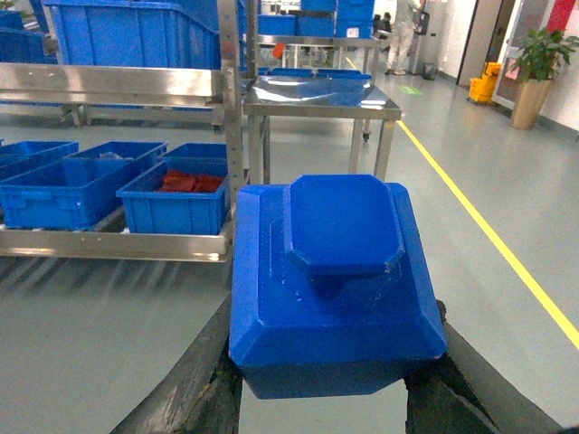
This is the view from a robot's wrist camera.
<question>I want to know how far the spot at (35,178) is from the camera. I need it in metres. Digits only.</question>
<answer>1.487</answer>
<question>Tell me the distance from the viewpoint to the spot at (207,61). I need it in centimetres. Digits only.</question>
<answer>131.3</answer>
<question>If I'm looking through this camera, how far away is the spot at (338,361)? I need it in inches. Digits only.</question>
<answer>2.8</answer>
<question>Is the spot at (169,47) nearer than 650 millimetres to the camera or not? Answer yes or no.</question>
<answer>No</answer>
